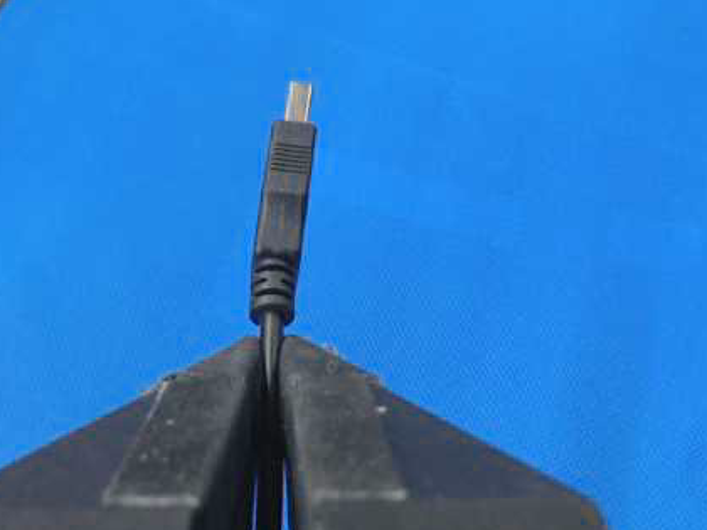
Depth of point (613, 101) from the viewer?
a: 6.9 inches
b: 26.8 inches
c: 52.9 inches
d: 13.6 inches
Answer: d
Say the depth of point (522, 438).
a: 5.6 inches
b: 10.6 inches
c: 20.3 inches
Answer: b
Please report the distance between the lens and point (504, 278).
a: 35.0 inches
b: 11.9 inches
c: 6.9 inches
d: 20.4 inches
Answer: b
